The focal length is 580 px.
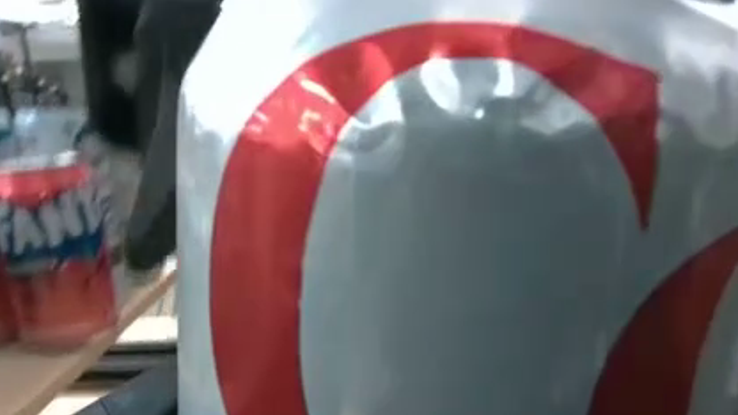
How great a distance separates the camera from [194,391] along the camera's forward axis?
0.064 m

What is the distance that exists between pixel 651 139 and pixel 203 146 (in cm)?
4.4

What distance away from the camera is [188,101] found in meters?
0.064

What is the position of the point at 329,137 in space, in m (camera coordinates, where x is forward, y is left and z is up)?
(0.055, 0.004, 0.006)

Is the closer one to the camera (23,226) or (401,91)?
(401,91)

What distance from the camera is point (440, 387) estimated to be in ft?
0.179

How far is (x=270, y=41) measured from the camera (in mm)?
60

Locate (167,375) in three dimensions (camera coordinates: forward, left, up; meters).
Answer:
(0.080, 0.029, -0.024)

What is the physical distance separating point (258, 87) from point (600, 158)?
3.3 cm

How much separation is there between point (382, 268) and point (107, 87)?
16.2 centimetres

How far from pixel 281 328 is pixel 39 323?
0.367 meters

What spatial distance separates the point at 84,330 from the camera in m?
0.365

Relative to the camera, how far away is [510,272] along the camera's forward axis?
0.175 feet

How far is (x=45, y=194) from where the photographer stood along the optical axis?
0.346m

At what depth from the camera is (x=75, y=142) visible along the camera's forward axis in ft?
1.325

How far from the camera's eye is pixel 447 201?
5.2 cm

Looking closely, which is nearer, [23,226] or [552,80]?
[552,80]

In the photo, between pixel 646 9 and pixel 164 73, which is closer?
pixel 646 9

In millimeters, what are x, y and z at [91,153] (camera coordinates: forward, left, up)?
(412, 200, 39)

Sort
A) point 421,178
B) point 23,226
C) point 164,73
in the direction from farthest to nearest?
point 23,226
point 164,73
point 421,178

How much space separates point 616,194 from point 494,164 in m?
0.012

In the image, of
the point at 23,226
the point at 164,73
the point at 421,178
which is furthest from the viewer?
the point at 23,226
